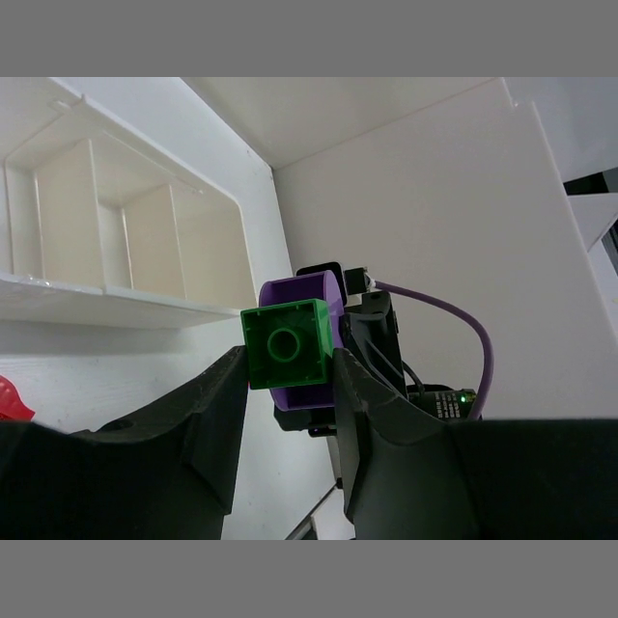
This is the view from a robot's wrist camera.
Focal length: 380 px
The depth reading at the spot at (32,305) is 0.23 m.
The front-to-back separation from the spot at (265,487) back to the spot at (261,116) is 0.22 m.
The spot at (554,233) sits 0.69 m from the camera.
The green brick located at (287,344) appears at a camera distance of 0.15 m.
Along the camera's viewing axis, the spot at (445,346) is 0.74 m out.
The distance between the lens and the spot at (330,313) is 0.17 m.
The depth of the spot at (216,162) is 0.61 m.
